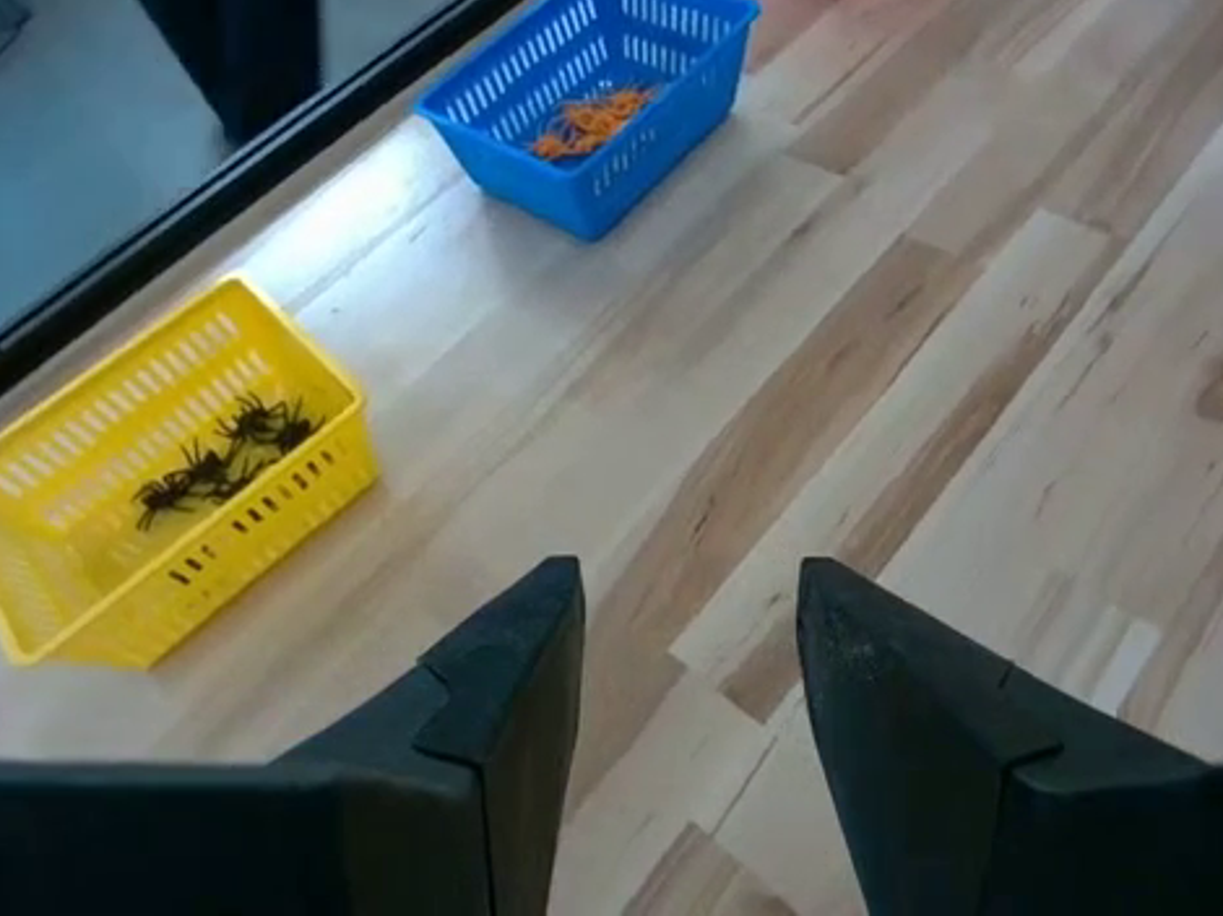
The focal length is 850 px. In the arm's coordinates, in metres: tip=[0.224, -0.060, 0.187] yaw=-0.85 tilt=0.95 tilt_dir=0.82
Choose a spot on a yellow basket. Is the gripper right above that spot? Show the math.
Yellow basket: pixel (115, 605)
Spot straight below the gripper: (735, 853)
Offset right in the image: about -0.215 m
Offset up in the image: about 0.077 m
Image right, in the arm's axes = (cos(yaw), sin(yaw)) = (cos(-0.85), sin(-0.85)) = (0.660, -0.751)
Image up, in the arm's axes = (-sin(yaw), cos(yaw)) = (0.751, 0.660)
Move = offset right * image right + offset up * image up = -0.215 * (0.660, -0.751) + 0.077 * (0.751, 0.660) = (-0.084, 0.212) m
Goal = tip + move = (0.224, -0.060) + (-0.084, 0.212) = (0.140, 0.152) m
Distance to move = sqrt((-0.084)^2 + 0.212^2) = 0.228 m
Lined up (within 0.02 m)? 0.228 >= 0.02, so no
